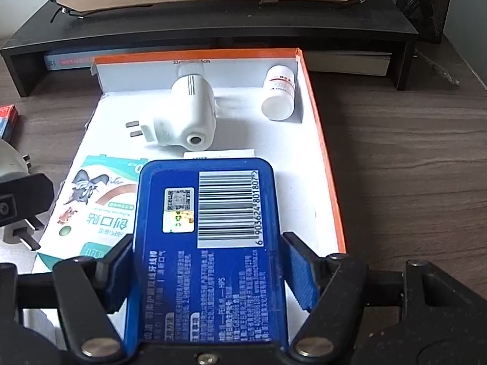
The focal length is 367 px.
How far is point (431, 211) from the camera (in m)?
0.266
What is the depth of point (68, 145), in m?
0.364
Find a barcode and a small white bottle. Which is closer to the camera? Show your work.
Barcode: at (210, 242), depth: about 12.2 cm
Small white bottle: at (279, 94), depth: about 33.7 cm
Compare the depths: 12.2 < 33.7
Answer: barcode
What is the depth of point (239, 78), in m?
0.390
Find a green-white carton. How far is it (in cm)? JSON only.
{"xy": [93, 208], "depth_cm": 26.0}
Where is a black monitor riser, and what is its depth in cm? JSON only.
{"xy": [205, 30], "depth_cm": 36.2}
